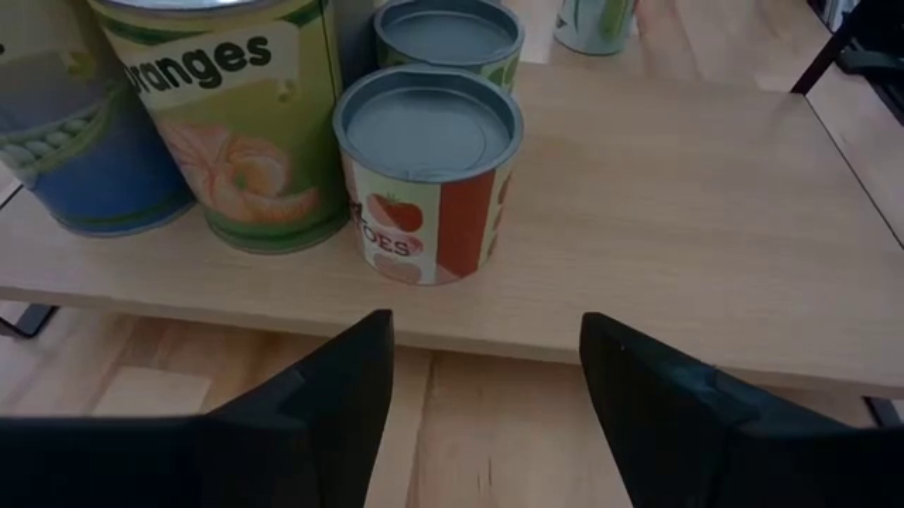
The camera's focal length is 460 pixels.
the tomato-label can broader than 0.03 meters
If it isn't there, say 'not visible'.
Yes.
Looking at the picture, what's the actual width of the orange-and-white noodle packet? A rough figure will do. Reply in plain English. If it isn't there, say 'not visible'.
not visible
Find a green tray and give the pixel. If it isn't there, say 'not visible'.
not visible
